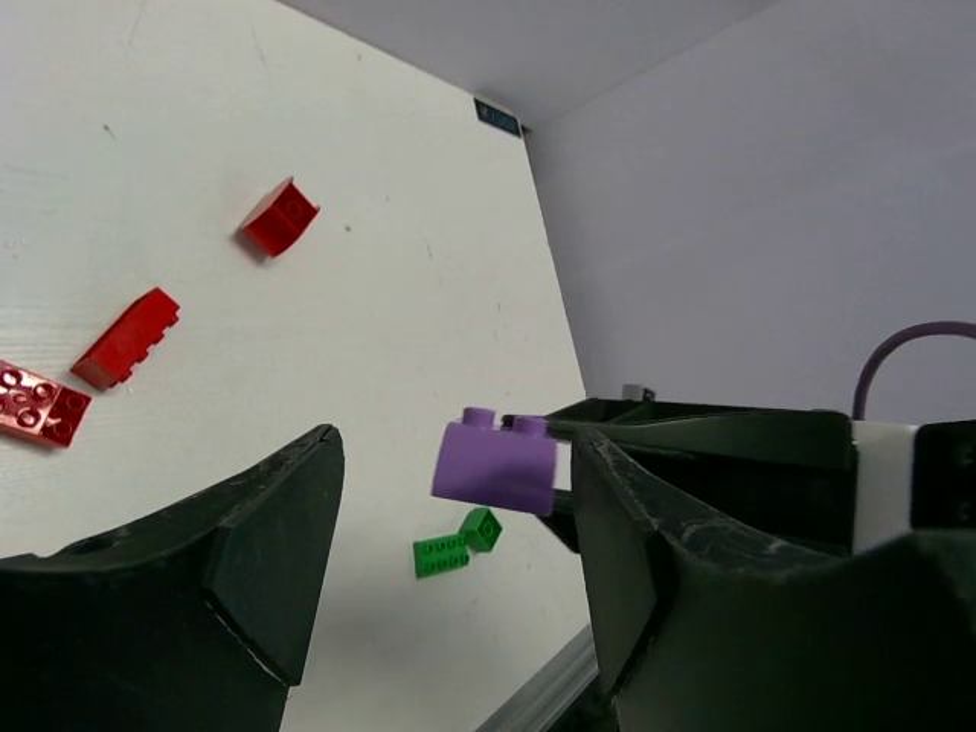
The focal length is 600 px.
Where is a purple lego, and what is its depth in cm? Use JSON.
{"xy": [499, 468], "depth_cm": 16.7}
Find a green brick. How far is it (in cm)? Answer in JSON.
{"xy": [438, 555], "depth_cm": 54.9}
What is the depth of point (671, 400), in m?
0.84
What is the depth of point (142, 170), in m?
0.41
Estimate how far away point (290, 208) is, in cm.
46.0
